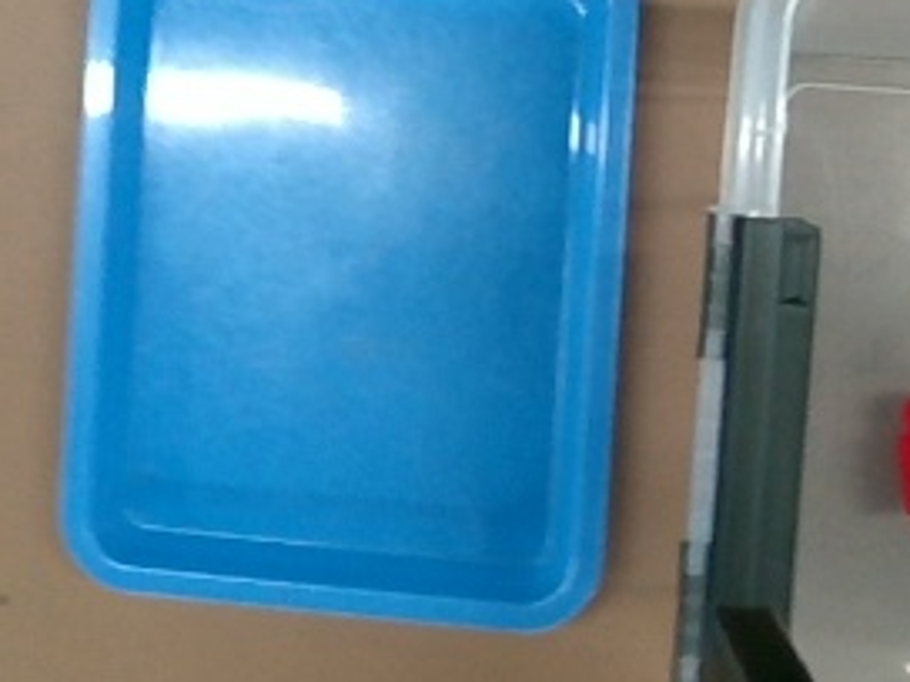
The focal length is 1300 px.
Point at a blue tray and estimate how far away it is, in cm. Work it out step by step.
Position in the image: (352, 218)
Edge pixels: (79, 254), (617, 285)
Size in pixels = √((617 − 79)² + (285 − 254)²) = 539 px
Actual size ≈ 26.3 cm
Distance from the camera = focal length × actual size ÷ size in pixels = 1300 × 26.3 ÷ 539 = 63.4 cm
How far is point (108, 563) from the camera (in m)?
0.635
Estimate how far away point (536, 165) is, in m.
0.636
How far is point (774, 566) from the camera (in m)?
0.465
